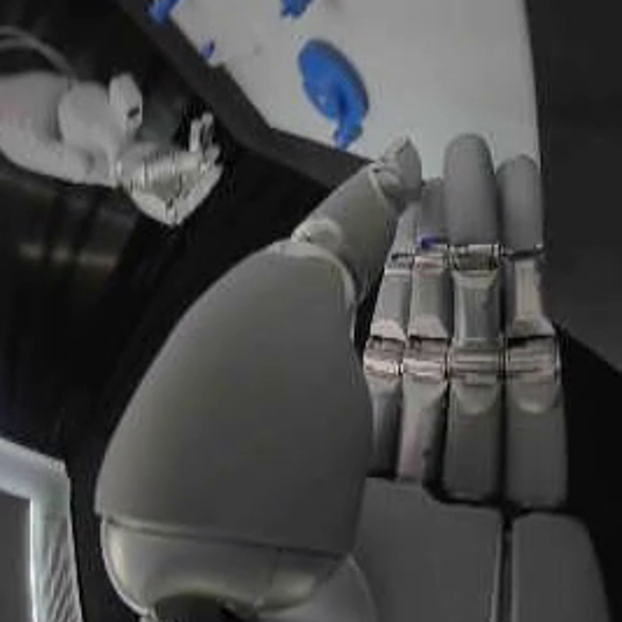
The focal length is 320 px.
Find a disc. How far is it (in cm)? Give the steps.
Position in the image: (329, 87)
Edge pixels: (306, 45), (360, 129)
Size in pixels = sqrt((360 - 306)**2 + (129 - 45)**2) = 100 px
True size ~ 6.1 cm
Distance from the camera = focal length * true size / size in pixels = 320 * 6.1 / 100 = 19.5 cm
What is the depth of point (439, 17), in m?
0.11
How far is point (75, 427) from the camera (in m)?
1.37
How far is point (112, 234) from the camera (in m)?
1.18
